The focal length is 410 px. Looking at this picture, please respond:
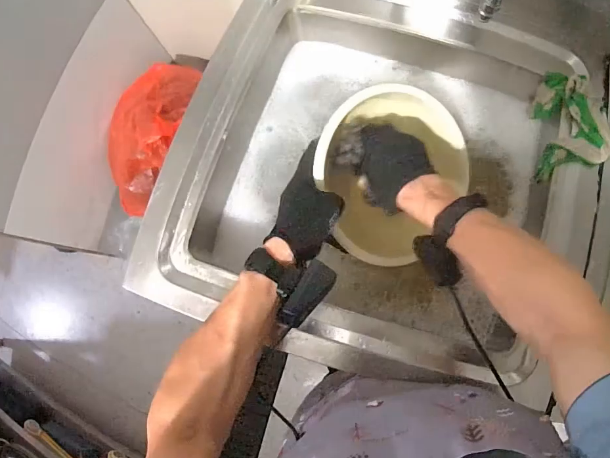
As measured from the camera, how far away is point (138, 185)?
92.5 centimetres

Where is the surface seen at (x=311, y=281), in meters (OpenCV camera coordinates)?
(0.006, 0.053, 0.414)

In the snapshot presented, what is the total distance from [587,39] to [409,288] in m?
0.512

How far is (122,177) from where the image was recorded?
3.118ft

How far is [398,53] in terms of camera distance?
24.92 inches

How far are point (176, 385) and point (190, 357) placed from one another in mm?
31

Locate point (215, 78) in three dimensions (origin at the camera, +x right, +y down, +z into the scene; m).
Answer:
(-0.136, -0.219, 0.556)

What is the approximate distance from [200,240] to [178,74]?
0.670 m

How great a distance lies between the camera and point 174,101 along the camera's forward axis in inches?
36.22

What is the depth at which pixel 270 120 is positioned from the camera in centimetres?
64.8

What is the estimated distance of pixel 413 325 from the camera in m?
0.573

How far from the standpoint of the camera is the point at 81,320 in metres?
1.620

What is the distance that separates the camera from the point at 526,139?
23.01 inches

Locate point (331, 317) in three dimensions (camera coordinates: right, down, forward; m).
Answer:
(0.032, 0.111, 0.497)

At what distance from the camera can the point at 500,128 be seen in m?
0.598
